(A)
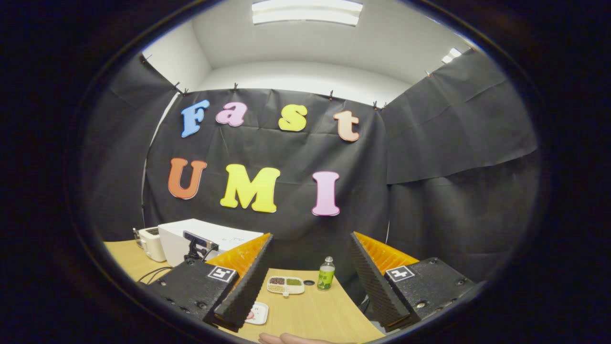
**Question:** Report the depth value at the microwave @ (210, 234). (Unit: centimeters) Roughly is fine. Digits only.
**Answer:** 50

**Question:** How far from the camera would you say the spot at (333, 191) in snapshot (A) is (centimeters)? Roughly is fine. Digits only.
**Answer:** 87

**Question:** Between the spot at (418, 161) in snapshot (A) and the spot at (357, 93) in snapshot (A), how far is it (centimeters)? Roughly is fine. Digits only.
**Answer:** 91

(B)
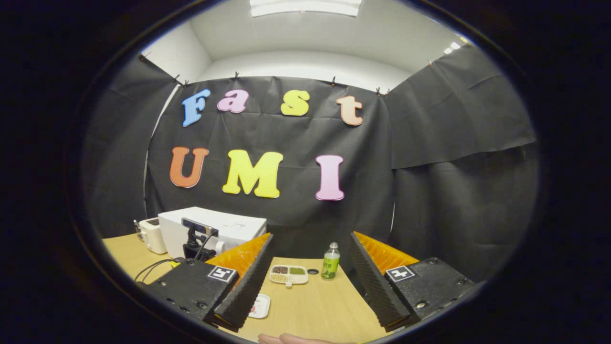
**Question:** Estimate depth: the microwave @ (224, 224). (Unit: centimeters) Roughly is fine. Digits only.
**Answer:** 49

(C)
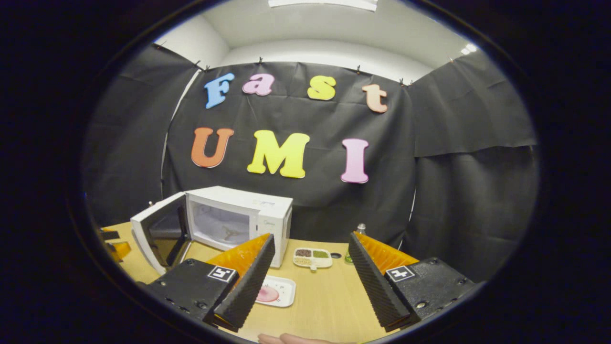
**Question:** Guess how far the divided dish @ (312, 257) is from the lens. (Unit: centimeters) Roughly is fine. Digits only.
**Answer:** 54

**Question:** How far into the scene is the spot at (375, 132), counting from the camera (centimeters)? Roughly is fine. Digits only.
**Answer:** 83

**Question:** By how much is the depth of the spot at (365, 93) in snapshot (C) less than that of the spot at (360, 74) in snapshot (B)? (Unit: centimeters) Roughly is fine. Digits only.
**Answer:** 38

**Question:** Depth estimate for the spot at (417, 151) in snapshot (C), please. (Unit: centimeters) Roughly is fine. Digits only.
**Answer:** 80

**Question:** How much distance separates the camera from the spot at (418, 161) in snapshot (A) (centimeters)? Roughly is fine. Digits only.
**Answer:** 68

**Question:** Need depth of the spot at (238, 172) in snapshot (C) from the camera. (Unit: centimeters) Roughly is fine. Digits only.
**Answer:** 82

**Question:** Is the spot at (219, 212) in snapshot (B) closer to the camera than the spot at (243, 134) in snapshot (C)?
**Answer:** yep

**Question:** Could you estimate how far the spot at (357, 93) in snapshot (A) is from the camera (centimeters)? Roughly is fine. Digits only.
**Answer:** 116

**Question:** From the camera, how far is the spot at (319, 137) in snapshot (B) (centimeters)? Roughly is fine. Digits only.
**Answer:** 88

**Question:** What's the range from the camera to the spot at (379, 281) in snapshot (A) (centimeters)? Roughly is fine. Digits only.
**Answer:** 6

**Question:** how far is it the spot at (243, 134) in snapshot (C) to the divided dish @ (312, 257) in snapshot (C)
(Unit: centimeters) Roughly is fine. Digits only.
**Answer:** 83

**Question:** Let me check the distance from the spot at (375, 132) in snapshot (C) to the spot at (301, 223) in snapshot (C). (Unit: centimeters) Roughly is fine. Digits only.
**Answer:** 76

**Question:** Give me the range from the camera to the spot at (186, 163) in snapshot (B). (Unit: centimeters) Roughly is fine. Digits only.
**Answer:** 74

